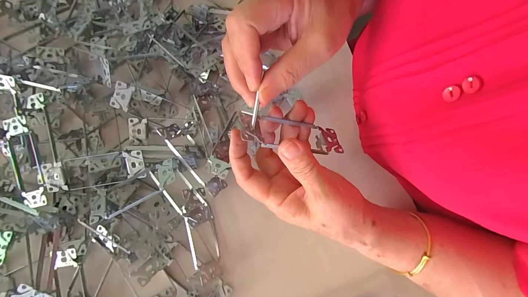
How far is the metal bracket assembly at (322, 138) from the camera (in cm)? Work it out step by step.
Opposite edges: (239, 127), (342, 146)
Real span ≈ 10.0 cm
Span in the image = √((342 − 239)² + (146 − 127)²) = 105 px
Focal length ≈ 250 px
Distance = focal length × real span ÷ span in the image = 250 × 10.0 ÷ 105 = 23.8 cm
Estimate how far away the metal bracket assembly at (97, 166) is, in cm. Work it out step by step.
Opposite edges: (42, 179), (144, 162)
Real span ≈ 11.9 cm
Span in the image = √((144 − 42)² + (179 − 162)²) = 103 px
Distance = focal length × real span ÷ span in the image = 250 × 11.9 ÷ 103 = 28.9 cm
